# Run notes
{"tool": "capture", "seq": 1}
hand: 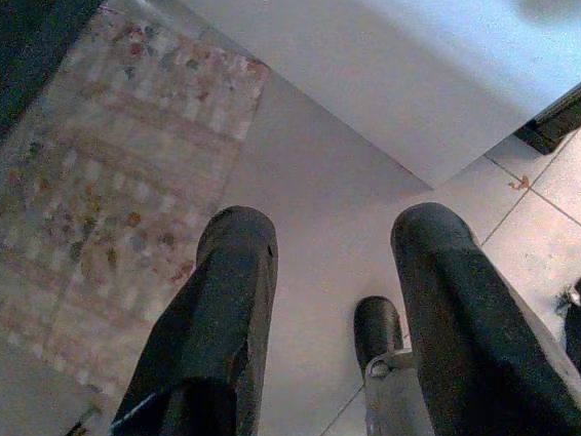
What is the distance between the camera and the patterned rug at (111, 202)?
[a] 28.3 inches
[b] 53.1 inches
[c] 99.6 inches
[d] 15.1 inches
a
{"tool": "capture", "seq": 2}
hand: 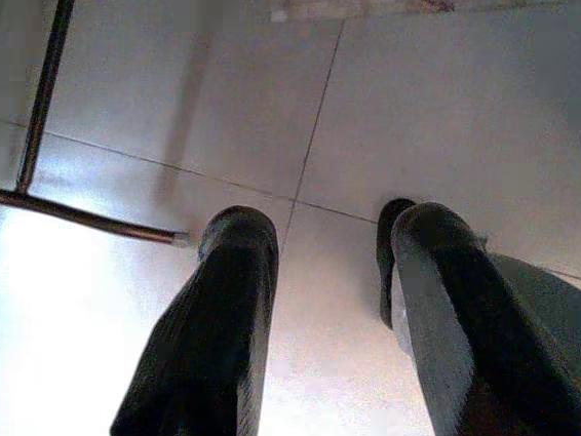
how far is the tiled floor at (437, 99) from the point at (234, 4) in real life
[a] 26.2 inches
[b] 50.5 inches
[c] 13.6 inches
c
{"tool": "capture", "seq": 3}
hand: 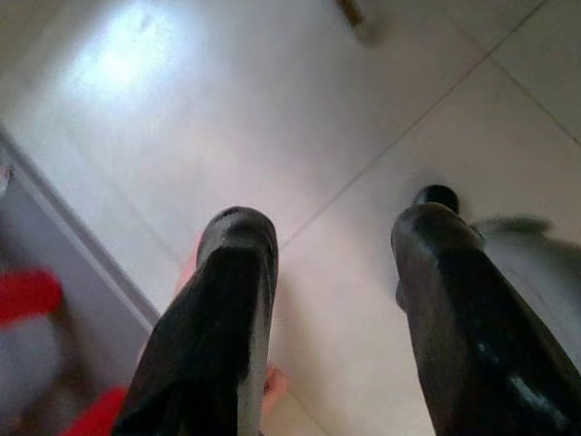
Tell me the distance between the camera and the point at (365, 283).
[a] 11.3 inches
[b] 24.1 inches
b
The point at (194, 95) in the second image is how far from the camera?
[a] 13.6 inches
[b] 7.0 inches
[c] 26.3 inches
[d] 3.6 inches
c
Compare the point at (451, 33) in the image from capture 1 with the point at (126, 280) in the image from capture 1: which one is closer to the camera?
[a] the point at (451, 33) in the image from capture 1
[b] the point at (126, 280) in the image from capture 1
a
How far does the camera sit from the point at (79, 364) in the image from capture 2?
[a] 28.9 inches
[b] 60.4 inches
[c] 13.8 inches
a
